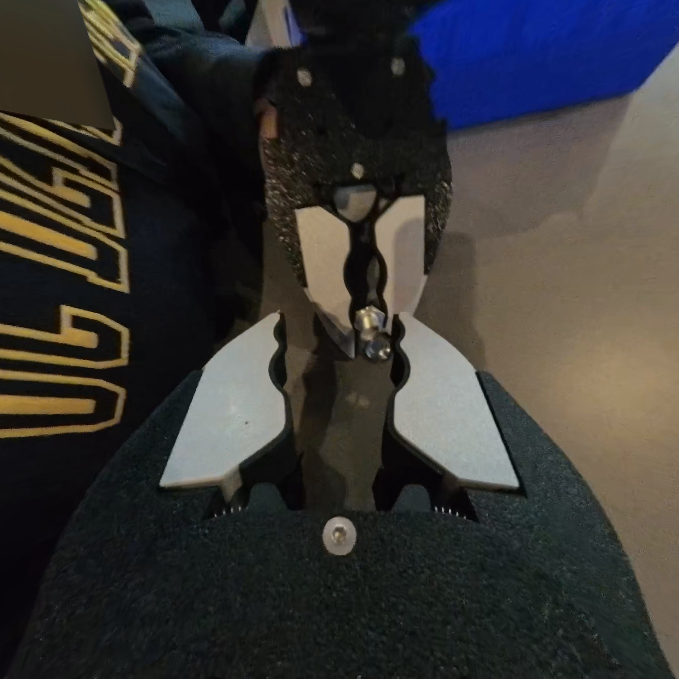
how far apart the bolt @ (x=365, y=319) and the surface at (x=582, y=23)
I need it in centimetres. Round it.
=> 25cm.
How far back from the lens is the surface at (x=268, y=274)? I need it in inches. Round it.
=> 9in.
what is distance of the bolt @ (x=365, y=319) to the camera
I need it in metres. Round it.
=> 0.16m.
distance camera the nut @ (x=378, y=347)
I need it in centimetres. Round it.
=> 16cm.
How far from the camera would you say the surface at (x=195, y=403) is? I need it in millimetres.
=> 79mm.
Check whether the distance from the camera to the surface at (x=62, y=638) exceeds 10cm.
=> No.
